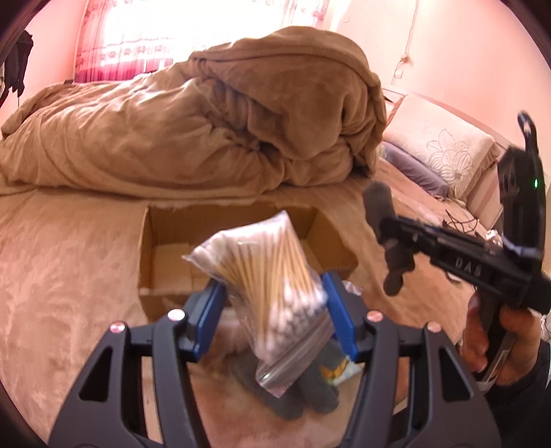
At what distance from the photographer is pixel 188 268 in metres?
0.253

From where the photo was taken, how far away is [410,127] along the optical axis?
1.011 meters

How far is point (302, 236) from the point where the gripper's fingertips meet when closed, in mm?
227

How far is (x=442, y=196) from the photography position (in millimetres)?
770

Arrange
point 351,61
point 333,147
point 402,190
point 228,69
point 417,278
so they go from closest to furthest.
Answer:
point 351,61
point 228,69
point 417,278
point 333,147
point 402,190

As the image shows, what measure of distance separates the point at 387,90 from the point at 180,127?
1896 millimetres

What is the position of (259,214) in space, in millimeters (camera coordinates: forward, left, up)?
(297, 20, 12)

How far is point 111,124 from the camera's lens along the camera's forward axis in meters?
0.281

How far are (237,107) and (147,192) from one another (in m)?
0.243

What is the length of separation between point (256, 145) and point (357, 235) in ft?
0.945

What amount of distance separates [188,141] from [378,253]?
1.364 ft

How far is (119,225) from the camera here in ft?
0.921

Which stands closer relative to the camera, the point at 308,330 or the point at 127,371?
the point at 127,371

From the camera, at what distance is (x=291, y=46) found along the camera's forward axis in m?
0.240

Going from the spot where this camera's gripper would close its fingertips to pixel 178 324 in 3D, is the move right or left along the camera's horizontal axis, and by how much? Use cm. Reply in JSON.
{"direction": "left", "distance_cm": 3.7}

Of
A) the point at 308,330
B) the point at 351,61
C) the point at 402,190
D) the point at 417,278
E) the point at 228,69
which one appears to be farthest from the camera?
the point at 402,190

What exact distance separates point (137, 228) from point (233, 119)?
0.275 meters

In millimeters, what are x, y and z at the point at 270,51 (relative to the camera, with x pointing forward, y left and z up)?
(254, 6, 271)

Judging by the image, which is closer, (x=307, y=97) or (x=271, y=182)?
(x=307, y=97)

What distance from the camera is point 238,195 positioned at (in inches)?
16.72

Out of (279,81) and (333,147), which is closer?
(279,81)

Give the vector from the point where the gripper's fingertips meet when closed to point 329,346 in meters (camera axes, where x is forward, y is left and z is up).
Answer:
(0.041, -0.052, -0.082)

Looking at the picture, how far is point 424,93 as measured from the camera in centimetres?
111.6

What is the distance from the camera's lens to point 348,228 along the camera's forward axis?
1.402ft

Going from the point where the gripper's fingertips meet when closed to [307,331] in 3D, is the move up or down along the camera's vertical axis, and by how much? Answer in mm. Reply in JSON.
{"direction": "down", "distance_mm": 24}

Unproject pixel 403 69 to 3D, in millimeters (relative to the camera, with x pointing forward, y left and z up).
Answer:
(1217, -1134, 1348)

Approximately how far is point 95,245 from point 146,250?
12.8cm
